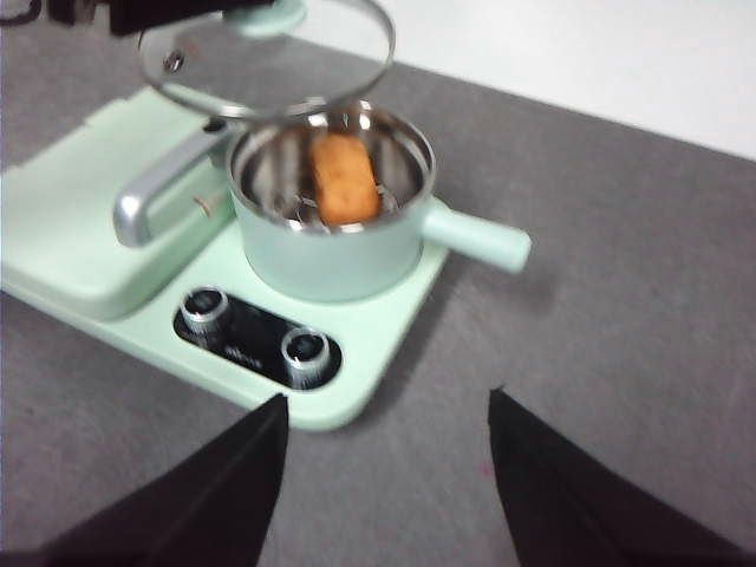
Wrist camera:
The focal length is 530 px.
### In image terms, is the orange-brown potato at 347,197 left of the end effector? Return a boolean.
true

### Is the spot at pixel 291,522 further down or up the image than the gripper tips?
down

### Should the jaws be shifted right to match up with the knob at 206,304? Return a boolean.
false

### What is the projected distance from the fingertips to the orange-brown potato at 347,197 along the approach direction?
28.4 cm

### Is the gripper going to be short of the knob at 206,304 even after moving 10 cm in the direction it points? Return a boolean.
true

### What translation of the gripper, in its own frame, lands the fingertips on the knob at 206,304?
13.2 cm left, 8.3 cm down, 25.0 cm forward

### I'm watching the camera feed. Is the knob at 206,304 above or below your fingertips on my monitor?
above

